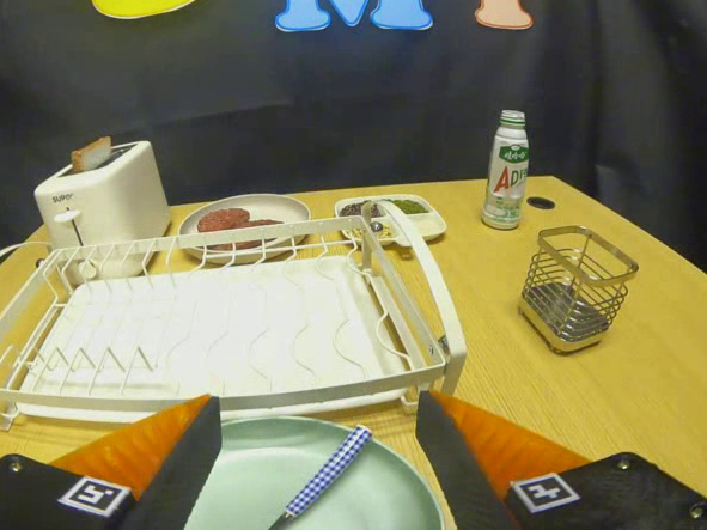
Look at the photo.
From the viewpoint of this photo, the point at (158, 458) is 9 centimetres away.
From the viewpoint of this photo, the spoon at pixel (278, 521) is 19 centimetres away.
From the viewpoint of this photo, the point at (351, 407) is 29 centimetres away.
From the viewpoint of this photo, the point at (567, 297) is 36 centimetres away.
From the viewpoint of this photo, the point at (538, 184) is 81 centimetres away.
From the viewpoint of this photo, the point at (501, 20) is 74 centimetres away.
